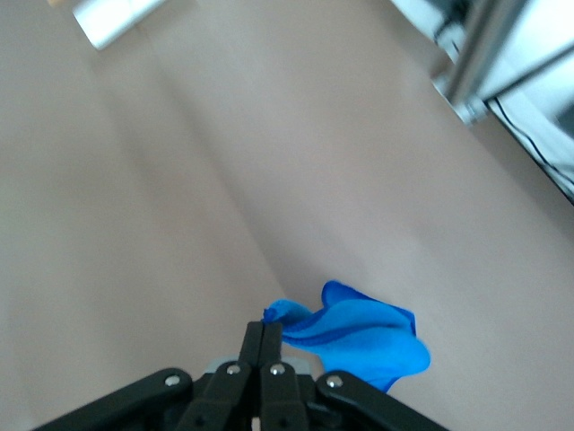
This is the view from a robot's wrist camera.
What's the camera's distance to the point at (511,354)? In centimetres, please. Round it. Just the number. 44
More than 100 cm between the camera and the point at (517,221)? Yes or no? No.
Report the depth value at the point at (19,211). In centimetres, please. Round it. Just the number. 65
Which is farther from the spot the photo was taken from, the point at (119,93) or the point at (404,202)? point at (119,93)
